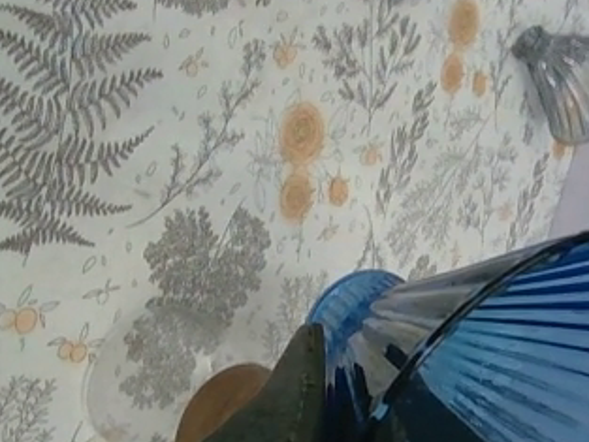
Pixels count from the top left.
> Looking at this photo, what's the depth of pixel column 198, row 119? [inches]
16.4 inches
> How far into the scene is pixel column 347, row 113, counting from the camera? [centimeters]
49.6 centimeters
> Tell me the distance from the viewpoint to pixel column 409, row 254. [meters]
0.579 meters
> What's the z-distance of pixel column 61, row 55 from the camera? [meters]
0.356 meters
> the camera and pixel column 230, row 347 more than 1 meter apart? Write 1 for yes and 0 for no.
0
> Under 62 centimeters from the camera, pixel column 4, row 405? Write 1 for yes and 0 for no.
1
